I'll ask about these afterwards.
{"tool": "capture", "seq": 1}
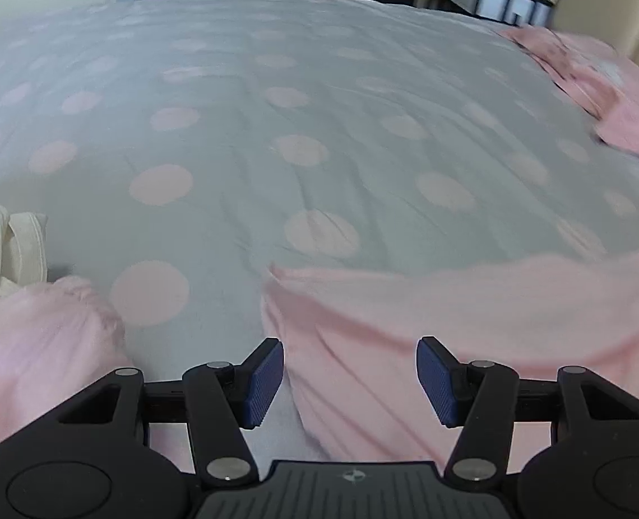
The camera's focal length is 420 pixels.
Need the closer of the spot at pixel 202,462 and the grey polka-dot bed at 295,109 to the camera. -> The spot at pixel 202,462.
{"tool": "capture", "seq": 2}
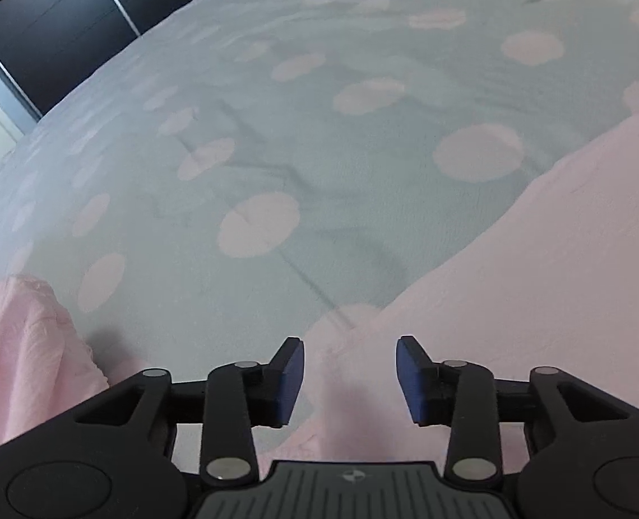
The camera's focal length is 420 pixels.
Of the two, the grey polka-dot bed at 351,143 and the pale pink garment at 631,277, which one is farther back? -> The grey polka-dot bed.
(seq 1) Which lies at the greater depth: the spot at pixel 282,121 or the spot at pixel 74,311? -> The spot at pixel 282,121.
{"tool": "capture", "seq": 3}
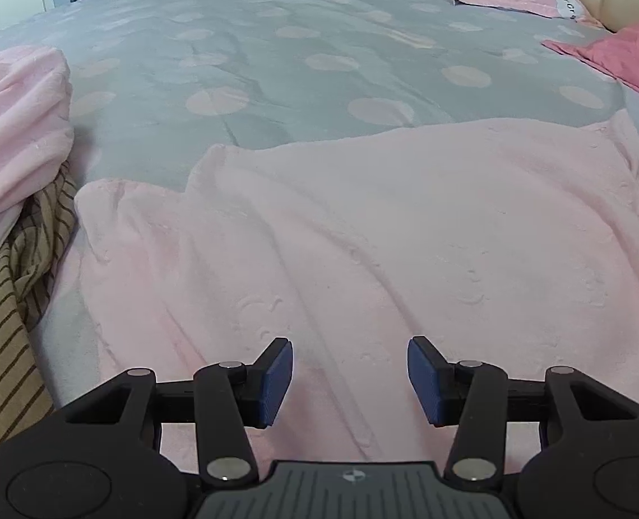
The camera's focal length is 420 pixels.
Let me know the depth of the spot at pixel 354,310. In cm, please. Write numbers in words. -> Twenty centimetres.
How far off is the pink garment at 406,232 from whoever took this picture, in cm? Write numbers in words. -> Twenty-five centimetres.
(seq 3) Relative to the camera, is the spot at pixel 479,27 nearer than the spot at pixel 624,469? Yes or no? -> No.
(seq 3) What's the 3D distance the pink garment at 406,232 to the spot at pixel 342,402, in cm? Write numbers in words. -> Twelve centimetres.
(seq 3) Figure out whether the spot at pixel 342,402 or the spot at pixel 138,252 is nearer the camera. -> The spot at pixel 342,402.
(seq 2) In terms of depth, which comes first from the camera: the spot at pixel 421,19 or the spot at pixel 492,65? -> The spot at pixel 492,65.
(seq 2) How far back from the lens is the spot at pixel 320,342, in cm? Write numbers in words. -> Twenty-five centimetres.
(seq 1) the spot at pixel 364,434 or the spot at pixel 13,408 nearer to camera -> The spot at pixel 13,408.
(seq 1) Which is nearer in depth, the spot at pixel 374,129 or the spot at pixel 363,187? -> The spot at pixel 363,187.
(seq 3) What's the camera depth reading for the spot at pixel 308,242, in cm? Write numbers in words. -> Twenty-three centimetres.
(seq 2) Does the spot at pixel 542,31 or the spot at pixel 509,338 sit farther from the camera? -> The spot at pixel 542,31.
